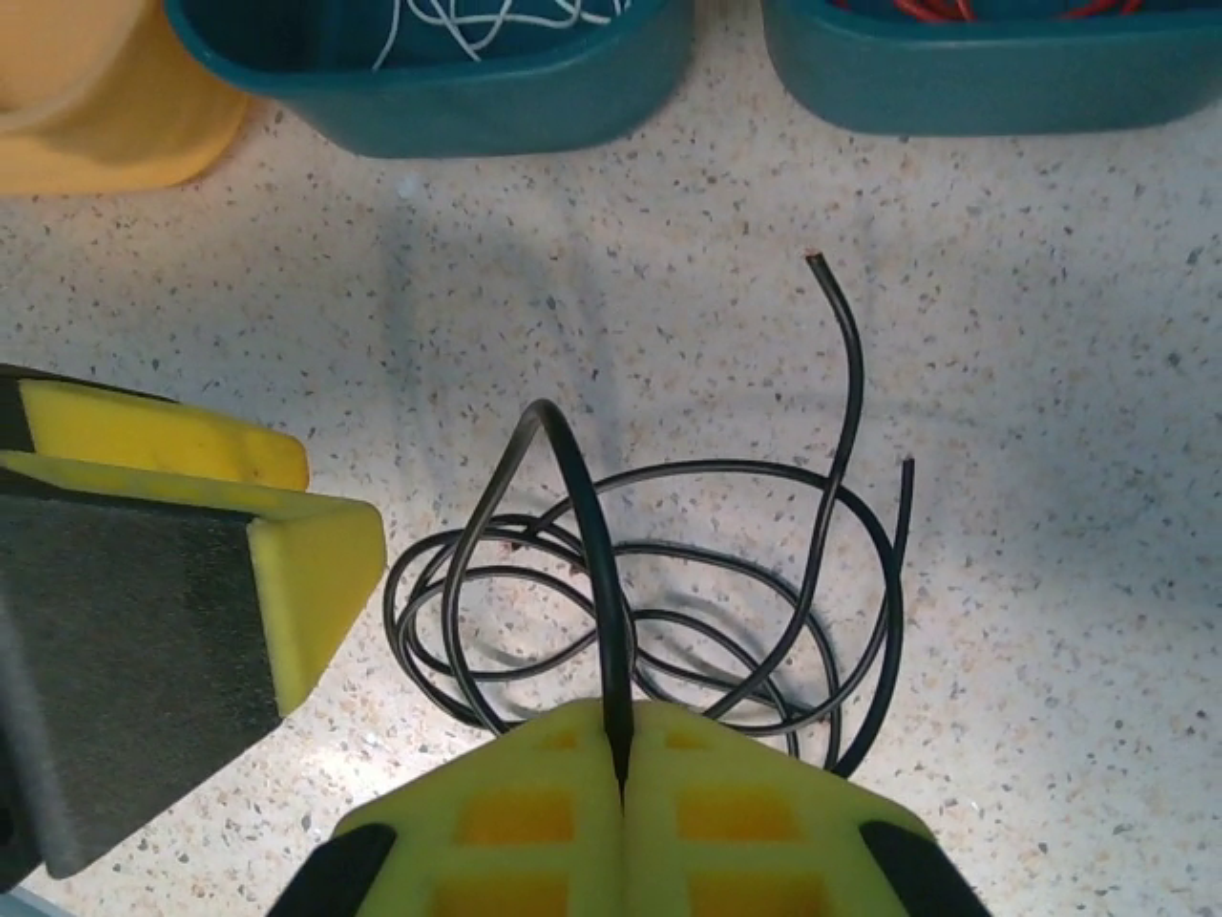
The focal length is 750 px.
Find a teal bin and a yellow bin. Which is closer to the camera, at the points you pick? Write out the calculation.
Teal bin: at (548, 90), depth ≈ 20.4 cm
Yellow bin: at (107, 106), depth ≈ 22.8 cm
Depths: 20.4 < 22.8
Answer: teal bin
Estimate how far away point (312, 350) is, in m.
0.268
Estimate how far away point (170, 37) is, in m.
0.231
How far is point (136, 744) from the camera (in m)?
0.107
